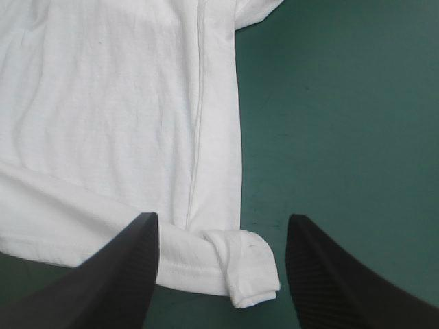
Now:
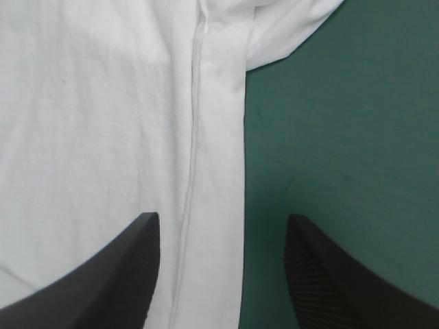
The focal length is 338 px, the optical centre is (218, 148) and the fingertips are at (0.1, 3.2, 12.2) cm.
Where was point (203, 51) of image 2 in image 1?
[205, 10]
